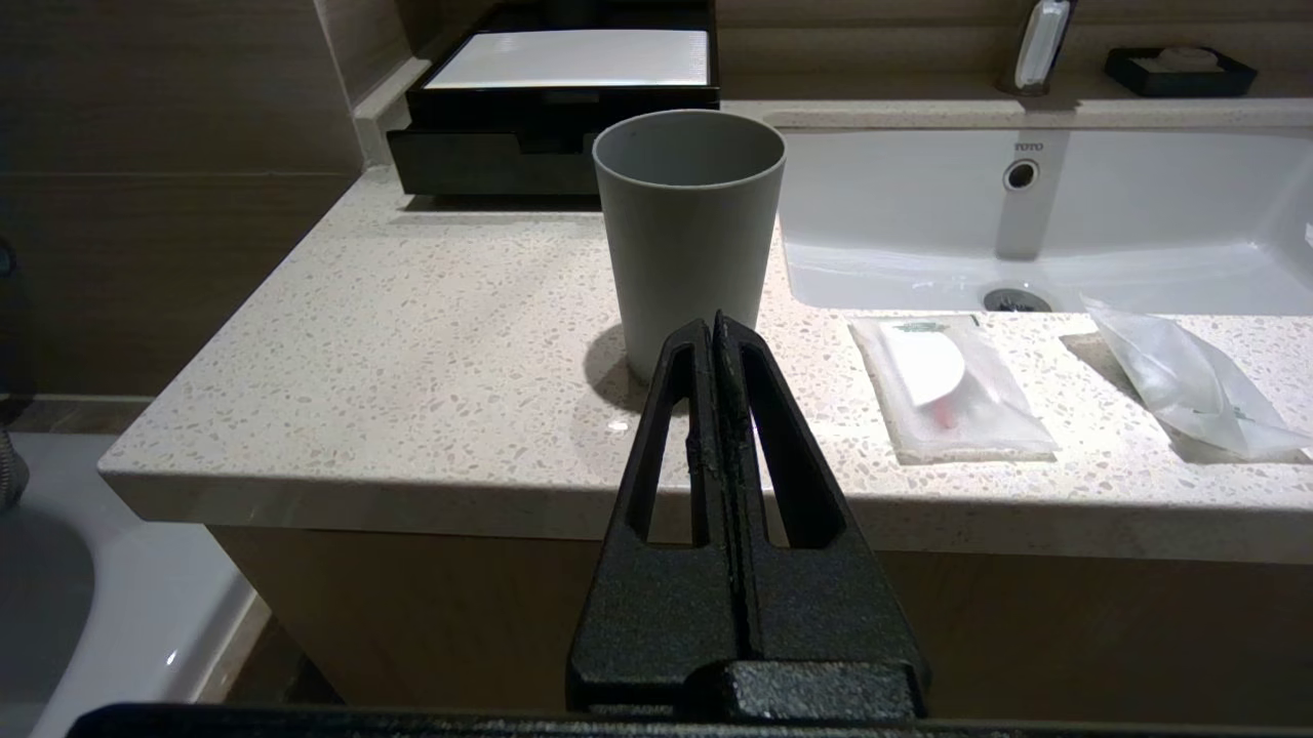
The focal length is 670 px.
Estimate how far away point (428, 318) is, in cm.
36.6
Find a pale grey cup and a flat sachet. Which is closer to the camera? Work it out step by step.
Pale grey cup: pixel (689, 231), depth: about 24.3 cm
Flat sachet: pixel (949, 384), depth: about 30.2 cm
Compare the depths: 24.3 < 30.2
Closer: pale grey cup
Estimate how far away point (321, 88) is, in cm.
47.6
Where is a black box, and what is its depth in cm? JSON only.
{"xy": [565, 93], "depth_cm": 44.7}
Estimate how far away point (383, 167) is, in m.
0.513
